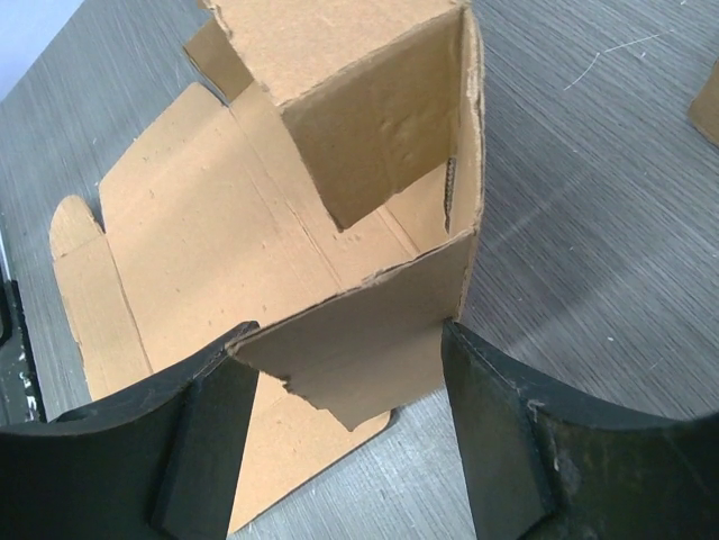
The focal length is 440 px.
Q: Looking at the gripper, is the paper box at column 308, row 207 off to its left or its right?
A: left
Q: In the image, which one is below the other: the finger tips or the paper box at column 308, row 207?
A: the finger tips
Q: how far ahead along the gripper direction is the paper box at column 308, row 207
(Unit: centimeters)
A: 17.4 centimeters
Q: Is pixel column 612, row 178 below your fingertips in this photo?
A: no
